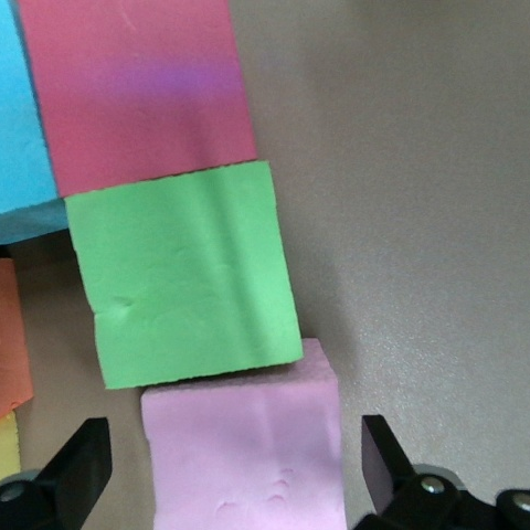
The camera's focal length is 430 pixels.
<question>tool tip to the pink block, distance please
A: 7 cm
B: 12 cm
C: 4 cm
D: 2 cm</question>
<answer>C</answer>
